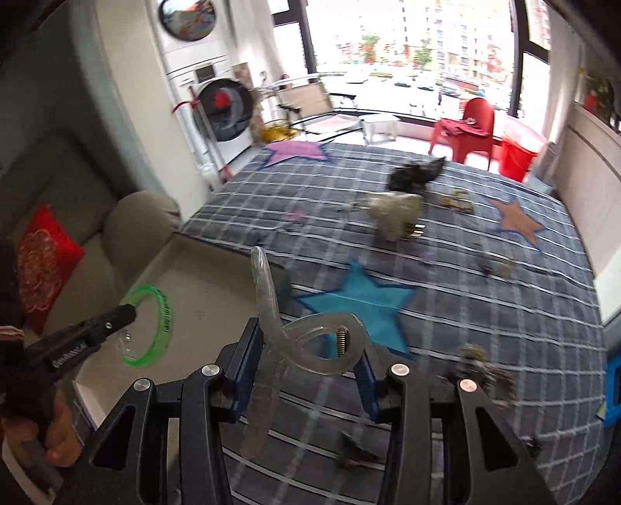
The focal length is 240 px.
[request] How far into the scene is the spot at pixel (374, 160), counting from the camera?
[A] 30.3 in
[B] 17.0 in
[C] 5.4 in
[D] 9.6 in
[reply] [B]
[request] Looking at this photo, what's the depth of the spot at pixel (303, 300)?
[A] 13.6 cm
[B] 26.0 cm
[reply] [B]
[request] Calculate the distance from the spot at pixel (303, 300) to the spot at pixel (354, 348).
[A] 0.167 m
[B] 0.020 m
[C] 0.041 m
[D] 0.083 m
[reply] [A]
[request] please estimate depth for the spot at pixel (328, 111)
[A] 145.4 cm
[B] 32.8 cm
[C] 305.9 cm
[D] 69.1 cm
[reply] [A]
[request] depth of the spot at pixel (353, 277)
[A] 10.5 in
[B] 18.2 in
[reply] [A]
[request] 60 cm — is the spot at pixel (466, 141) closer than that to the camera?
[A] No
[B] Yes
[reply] [A]
